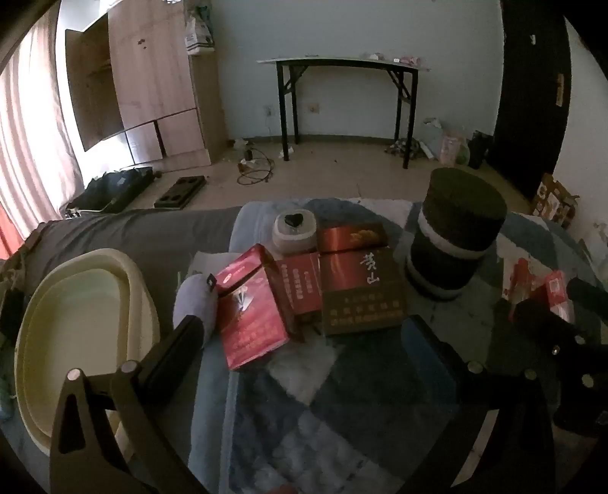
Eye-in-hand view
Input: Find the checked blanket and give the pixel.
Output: [341, 398]
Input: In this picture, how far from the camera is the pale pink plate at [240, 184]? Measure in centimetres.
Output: The camera can't see the pale pink plate from here.
